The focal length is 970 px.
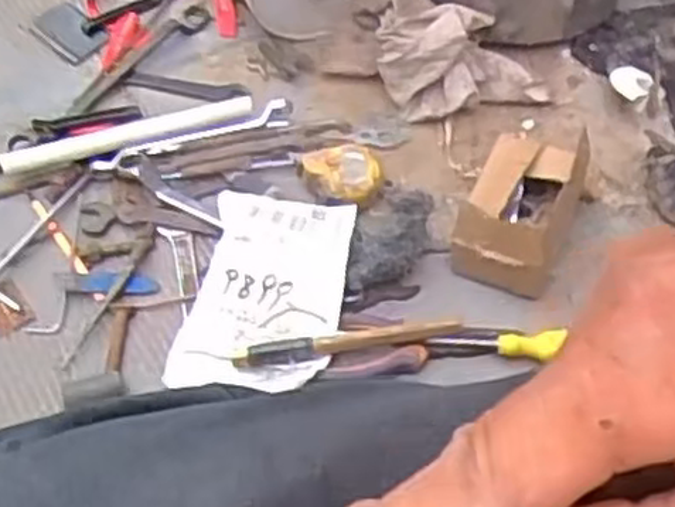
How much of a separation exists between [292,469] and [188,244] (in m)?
0.618

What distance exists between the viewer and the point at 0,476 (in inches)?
8.46

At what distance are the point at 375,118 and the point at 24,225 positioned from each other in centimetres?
33.8

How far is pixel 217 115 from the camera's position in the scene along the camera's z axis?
87.4cm

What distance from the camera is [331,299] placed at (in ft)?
2.520

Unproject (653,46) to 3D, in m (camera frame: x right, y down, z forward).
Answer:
(0.329, -0.216, 1.011)

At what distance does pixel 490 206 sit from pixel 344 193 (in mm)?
126

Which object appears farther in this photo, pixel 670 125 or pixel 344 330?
pixel 670 125

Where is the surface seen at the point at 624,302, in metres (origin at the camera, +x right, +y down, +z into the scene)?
(0.047, 0.008, 0.160)

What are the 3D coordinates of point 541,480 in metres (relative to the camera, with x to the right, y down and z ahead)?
(0.034, 0.037, 0.160)

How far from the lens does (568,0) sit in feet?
3.377

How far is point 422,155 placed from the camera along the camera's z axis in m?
0.902

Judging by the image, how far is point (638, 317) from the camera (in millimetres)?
156

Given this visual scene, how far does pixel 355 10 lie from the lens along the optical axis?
96.4cm

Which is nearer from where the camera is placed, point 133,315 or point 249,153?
point 133,315

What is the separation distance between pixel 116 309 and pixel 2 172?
16.7 cm

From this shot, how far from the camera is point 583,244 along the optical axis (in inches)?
33.70

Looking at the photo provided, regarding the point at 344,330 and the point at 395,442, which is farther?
the point at 344,330

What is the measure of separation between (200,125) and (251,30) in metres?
0.155

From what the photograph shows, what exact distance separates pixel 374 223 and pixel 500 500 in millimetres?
692

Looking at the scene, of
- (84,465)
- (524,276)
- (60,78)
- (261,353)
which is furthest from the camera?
(60,78)

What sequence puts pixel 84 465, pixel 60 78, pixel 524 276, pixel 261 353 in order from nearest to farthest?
pixel 84 465 → pixel 261 353 → pixel 524 276 → pixel 60 78

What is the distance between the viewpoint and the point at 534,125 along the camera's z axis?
37.27 inches
